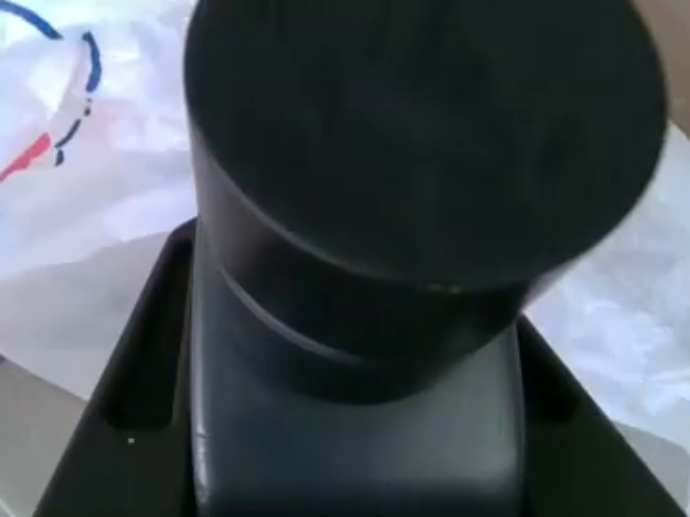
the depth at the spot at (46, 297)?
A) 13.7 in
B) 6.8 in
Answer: B) 6.8 in
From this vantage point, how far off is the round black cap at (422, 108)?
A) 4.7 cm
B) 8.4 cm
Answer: A) 4.7 cm
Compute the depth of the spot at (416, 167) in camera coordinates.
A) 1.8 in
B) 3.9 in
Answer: A) 1.8 in
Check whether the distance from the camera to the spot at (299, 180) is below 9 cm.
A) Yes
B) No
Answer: A) Yes
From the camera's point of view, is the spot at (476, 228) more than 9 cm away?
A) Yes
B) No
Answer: B) No
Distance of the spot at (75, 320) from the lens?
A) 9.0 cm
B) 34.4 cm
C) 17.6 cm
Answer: C) 17.6 cm
